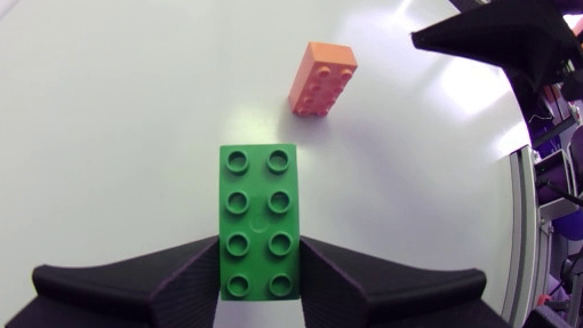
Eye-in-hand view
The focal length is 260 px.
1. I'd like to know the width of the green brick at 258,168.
3.0 centimeters
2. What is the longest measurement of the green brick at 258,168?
6.0 centimeters
